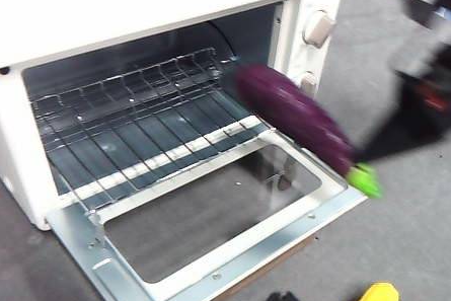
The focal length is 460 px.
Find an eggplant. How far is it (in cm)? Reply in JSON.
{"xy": [294, 120], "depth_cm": 36.7}
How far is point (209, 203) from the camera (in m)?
0.53
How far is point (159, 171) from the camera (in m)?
0.49
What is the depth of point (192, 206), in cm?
51.8
